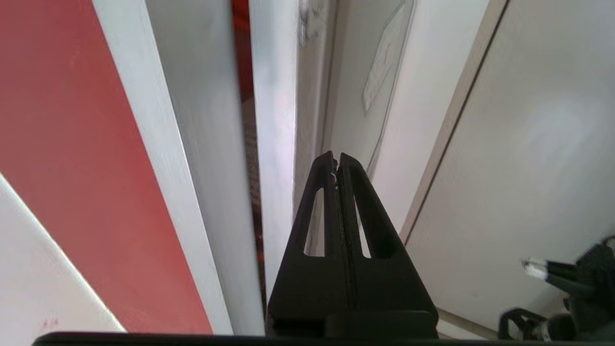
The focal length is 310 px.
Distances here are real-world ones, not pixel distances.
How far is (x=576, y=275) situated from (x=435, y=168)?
51.7 centimetres

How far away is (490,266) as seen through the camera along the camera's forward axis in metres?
0.97

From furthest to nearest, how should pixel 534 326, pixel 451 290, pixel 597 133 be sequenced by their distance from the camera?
pixel 451 290 > pixel 597 133 > pixel 534 326

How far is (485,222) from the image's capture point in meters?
0.90

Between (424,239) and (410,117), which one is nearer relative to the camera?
(410,117)

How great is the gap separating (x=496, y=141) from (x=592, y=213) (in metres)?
0.29

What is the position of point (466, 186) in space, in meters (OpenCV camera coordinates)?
(0.428, 0.029, 0.849)

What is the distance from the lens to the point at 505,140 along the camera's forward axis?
723 mm

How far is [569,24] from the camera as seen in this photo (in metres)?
0.56

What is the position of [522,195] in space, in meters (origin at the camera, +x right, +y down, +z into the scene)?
(0.540, 0.051, 0.788)

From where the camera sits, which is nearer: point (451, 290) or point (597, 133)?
point (597, 133)

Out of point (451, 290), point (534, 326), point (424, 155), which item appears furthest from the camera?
point (451, 290)

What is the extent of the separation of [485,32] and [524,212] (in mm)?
483

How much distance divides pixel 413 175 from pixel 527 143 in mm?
284

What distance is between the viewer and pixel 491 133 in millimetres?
726

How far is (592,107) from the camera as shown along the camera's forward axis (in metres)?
0.62

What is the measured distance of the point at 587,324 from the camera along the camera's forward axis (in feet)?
1.22

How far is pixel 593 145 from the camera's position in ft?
2.15

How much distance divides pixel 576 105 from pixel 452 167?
28.3 centimetres

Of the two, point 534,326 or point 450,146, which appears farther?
point 450,146

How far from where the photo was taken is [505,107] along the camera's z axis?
678 millimetres

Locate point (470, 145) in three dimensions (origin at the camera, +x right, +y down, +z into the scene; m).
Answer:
(0.398, -0.073, 0.768)

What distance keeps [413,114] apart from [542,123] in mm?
270
